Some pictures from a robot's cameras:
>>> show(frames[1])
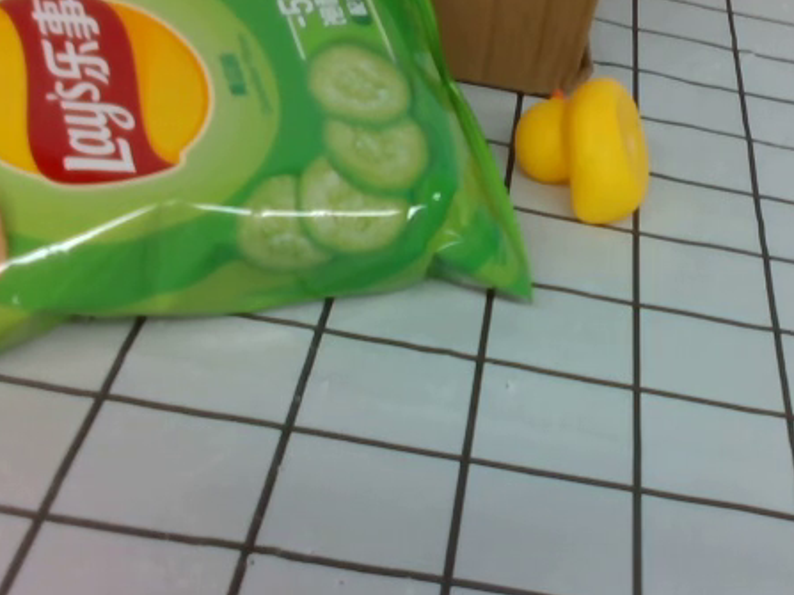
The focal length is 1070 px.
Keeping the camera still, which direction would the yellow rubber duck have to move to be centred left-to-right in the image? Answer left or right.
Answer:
left
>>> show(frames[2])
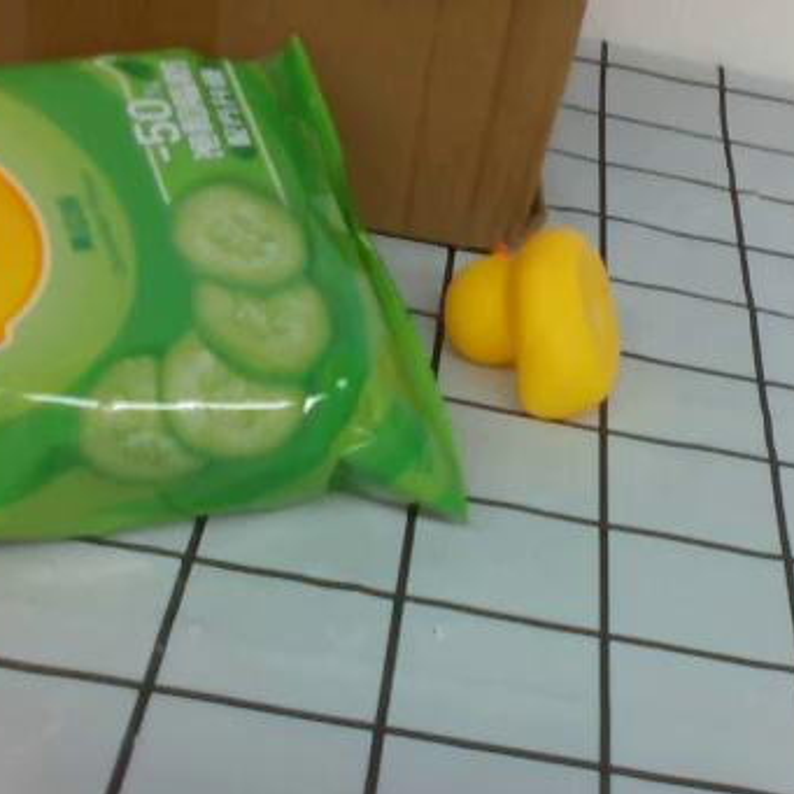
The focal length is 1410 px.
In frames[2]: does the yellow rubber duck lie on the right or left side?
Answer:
right
